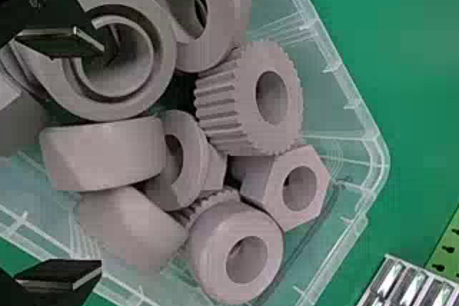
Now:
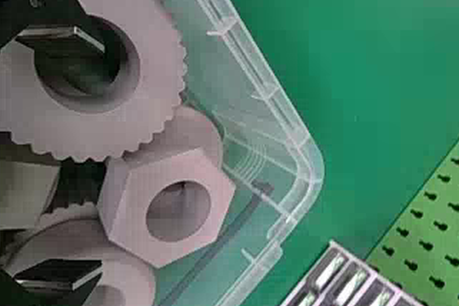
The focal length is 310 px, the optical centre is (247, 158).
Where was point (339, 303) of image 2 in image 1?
[406, 303]
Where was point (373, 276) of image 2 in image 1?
[432, 277]
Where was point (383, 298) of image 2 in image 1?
[445, 293]
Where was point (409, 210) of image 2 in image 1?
[450, 230]
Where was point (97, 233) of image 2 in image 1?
[248, 205]
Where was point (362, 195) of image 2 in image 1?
[407, 212]
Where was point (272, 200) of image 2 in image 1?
[355, 184]
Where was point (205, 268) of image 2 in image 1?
[313, 236]
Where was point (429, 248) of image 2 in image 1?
out of view
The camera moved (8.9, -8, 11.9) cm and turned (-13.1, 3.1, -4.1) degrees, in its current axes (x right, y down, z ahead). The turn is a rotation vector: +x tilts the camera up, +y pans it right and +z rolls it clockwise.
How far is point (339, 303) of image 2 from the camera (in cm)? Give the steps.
In image 1: (406, 303)
Lens distortion: small
Without the rotation = (406, 303) rotated by (13.1, -3.1, 4.1) degrees = (367, 230)
Disparity in y = 230 − 303 = -73 px
Pixels from centre = 230 − 158 = 72 px
Depth = (focal length × move down − pixels from centre × move ahead) / disparity = (310 × (-8) − 72 × 11.9) / (-73) = (-2480 − 856.8) / (-73) = -3336.8 / (-73) = 45.7 cm
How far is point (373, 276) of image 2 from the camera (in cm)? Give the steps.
In image 1: (432, 277)
Lens distortion: small
Without the rotation = (432, 277) rotated by (13.1, -3.1, 4.1) degrees = (394, 210)
Disparity in y = 210 − 276 = -66 px
Pixels from centre = 210 − 158 = 52 px
Depth = (focal length × move down − pixels from centre × move ahead) / disparity = (310 × (-8) − 52 × 11.9) / (-66) = (-2480 − 618.8) / (-66) = -3098.8 / (-66) = 47.0 cm
